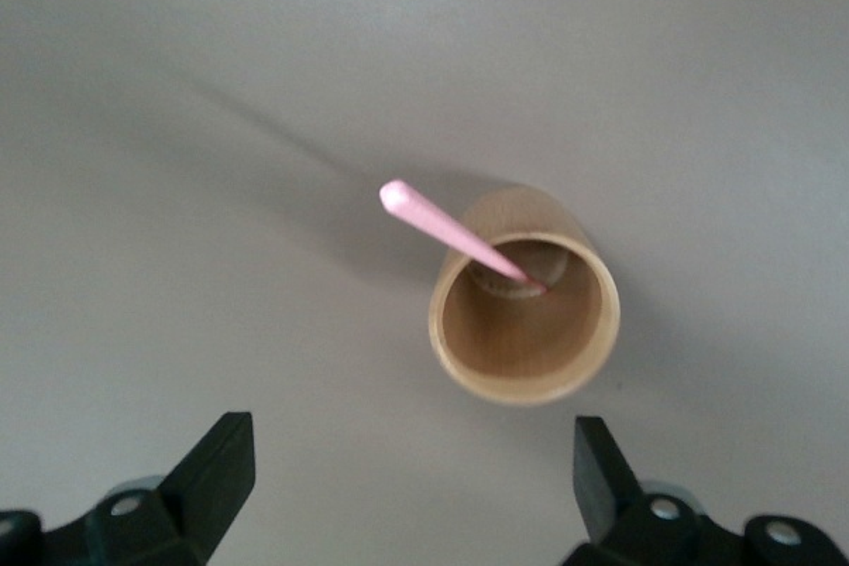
Operator check: the tan cup left or right of TCP?

right

How much higher or lower than the tool line is the pink chopstick, as seen by the wrist camera?

up by 6.9 cm

Would the hand remain short of the tan cup following a 20 cm forward move along its axis?

no

Tell me the sideways offset of the pink chopstick relative to the end effector.

left by 0.3 cm

